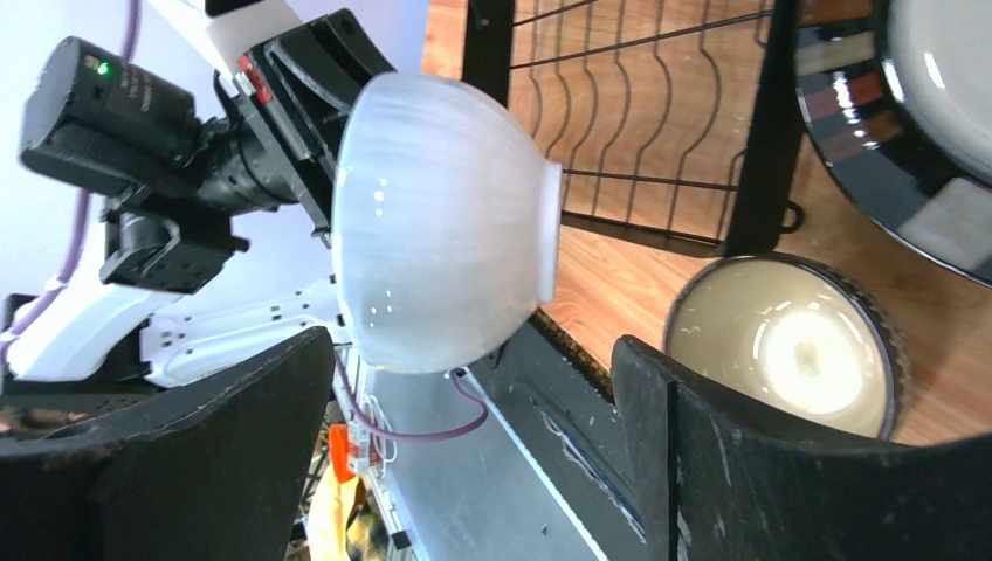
the glossy white bowl @ column 446, row 219 how wide
A) 7.6 cm
B) 14.1 cm
C) 4.1 cm
A) 7.6 cm
